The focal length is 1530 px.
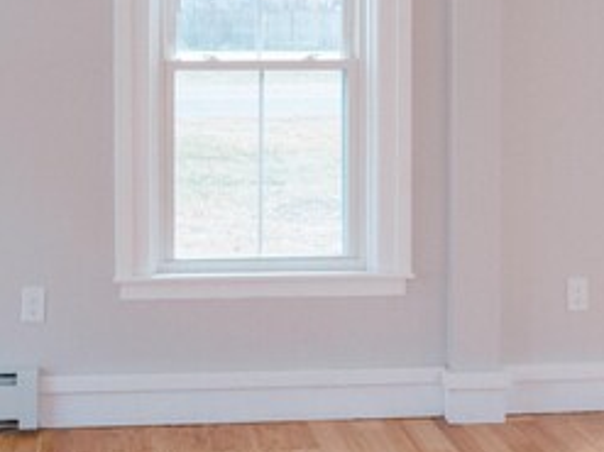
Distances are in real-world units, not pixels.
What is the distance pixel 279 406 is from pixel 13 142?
1.29 metres

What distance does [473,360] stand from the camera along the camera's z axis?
211 inches

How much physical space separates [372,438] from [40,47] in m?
1.74

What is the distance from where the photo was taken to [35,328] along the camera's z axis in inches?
210

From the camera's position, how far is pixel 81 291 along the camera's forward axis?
534cm

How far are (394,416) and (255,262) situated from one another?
2.40 ft

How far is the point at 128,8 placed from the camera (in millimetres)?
5271

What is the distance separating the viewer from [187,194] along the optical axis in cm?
542

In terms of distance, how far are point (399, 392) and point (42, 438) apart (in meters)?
1.23

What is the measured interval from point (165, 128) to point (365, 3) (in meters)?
0.83

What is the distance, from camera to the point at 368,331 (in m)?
5.43

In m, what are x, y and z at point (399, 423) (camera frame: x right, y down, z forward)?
(0.34, 0.69, 5.32)

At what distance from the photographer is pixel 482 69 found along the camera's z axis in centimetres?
529

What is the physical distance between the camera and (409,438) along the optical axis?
5.12 m

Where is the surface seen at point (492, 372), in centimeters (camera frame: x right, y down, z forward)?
(67, 51, 534)

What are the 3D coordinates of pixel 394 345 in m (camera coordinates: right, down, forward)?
(0.33, 0.42, 5.44)

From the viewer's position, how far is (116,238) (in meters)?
5.32

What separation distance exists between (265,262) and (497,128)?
3.11ft
